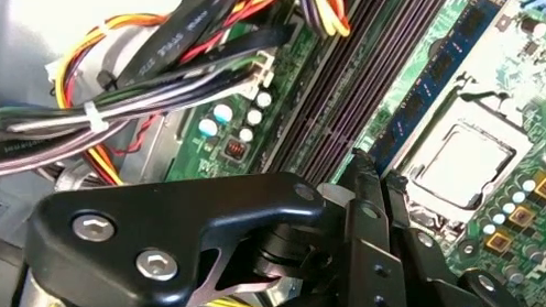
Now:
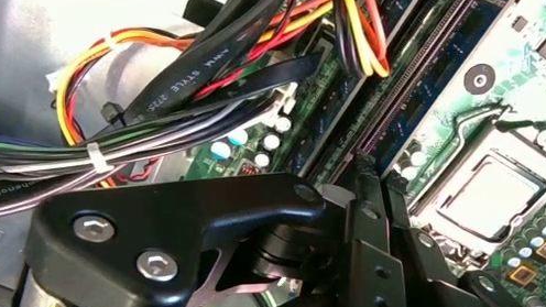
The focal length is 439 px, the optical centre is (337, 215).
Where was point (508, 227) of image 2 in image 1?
[480, 194]
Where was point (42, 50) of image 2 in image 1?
[41, 42]
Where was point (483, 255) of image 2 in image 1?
[460, 225]
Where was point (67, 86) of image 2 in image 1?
[65, 70]
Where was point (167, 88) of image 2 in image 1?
[155, 52]
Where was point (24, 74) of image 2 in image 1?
[25, 66]
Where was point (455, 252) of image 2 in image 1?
[433, 223]
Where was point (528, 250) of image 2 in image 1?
[502, 216]
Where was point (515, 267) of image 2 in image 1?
[491, 235]
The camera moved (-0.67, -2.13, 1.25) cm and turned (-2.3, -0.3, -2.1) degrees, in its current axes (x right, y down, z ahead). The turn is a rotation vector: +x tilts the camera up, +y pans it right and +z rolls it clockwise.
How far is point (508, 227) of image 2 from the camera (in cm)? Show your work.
Same point in image 1: (480, 194)
Lens distortion: small
Without the rotation = (480, 194) rotated by (2.3, 0.3, 2.1) degrees = (484, 182)
Disparity in y = 182 - 227 = -45 px
Pixels from centre = 182 - 215 = -33 px
Depth = (focal length * move down - pixels from centre * move ahead) / disparity = (439 * (-2.13) - (-33) * 1.25) / (-45) = (-935.07 - (-41.25)) / (-45) = -893.82 / (-45) = 19.9 cm
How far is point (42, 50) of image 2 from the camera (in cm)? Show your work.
Same point in image 1: (41, 42)
Lens distortion: small
Without the rotation = (41, 42) rotated by (2.3, 0.3, 2.1) degrees = (46, 11)
Disparity in y = 11 - 50 = -39 px
Pixels from centre = 11 - 215 = -204 px
Depth = (focal length * move down - pixels from centre * move ahead) / disparity = (439 * (-2.13) - (-204) * 1.25) / (-39) = (-935.07 - (-255)) / (-39) = -680.07 / (-39) = 17.4 cm
